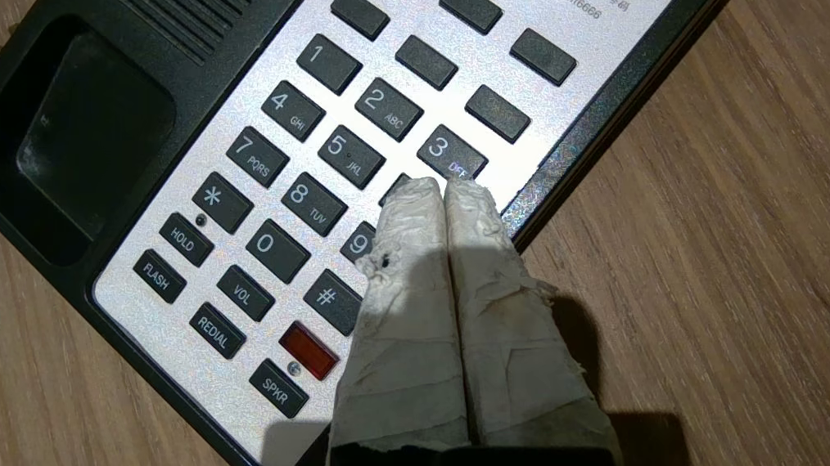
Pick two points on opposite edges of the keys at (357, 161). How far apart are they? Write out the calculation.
Real size ≈ 1.5 cm
Opposite edges: (328, 138), (373, 174)
Apparent size = √((373 − 328)² + (174 − 138)²) = 58 px
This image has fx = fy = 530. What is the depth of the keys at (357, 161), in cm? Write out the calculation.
Depth = focal length × real size ÷ apparent size = 530 × 1.5 ÷ 58 = 13.7 cm
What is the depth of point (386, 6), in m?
0.133
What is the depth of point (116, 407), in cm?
17.2
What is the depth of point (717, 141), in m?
0.163
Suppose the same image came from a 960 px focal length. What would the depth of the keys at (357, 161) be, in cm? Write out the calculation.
Depth = focal length × real size ÷ apparent size = 960 × 1.5 ÷ 58 = 24.8 cm
